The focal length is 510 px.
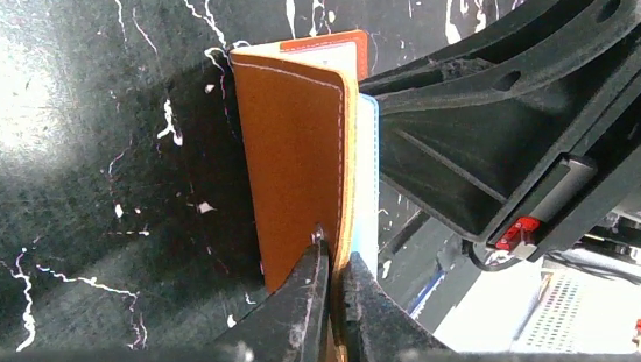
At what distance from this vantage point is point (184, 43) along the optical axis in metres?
0.162

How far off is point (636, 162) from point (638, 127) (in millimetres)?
13

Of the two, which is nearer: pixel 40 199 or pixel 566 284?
pixel 40 199

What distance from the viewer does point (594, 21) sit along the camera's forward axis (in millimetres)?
139

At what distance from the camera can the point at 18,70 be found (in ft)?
0.414

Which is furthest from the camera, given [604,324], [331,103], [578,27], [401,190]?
[604,324]

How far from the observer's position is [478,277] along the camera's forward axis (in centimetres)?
49.2

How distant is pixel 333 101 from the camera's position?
4.69 inches

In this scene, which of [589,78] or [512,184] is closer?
[589,78]

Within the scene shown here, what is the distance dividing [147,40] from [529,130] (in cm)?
12.4

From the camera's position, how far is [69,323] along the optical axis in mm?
152

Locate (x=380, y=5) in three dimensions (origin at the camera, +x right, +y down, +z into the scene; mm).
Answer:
(30, -85, 246)

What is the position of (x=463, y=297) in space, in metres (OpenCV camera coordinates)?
(0.135, 0.109, 0.465)

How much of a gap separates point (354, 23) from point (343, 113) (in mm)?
130

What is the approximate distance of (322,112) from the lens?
0.125 meters

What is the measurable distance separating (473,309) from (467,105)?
38.6cm

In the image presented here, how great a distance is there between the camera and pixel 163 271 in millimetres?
176

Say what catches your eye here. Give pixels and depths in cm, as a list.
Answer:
- reddish-brown leather folding wallet (294, 168): 14.9 cm
